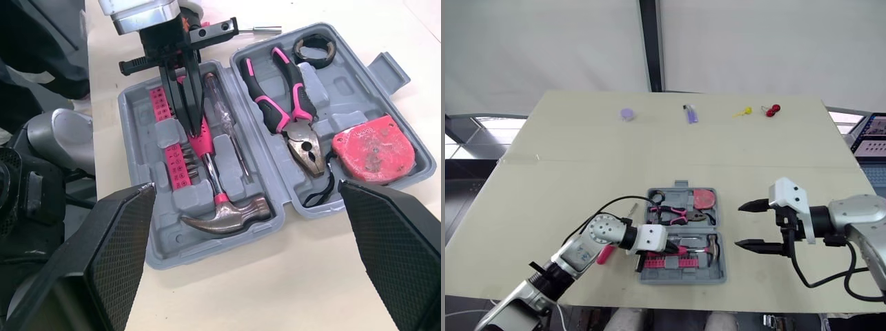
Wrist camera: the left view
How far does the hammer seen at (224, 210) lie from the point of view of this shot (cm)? 22.3 cm
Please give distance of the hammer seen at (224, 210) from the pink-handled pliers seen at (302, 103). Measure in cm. 12.3 cm
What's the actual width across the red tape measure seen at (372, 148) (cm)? 5.8 cm
